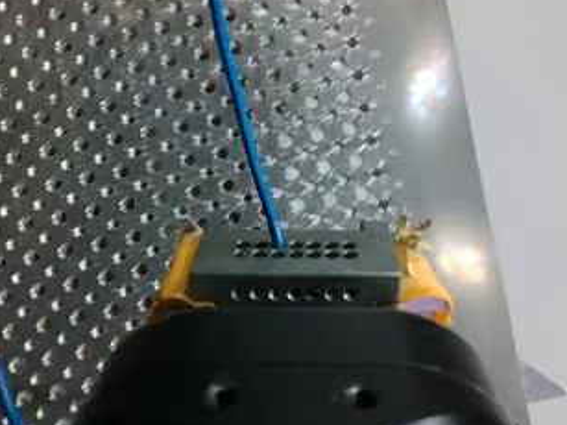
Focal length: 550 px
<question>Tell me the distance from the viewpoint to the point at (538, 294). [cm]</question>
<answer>roughly 34.9 cm</answer>
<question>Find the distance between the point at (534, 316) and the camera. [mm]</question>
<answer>roughly 348 mm</answer>
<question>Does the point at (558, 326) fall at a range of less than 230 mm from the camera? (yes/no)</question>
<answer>no</answer>
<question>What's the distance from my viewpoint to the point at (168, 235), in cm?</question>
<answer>roughly 33.5 cm</answer>
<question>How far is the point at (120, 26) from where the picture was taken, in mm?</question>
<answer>roughly 340 mm</answer>
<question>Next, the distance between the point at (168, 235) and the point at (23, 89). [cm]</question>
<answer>roughly 12.4 cm</answer>
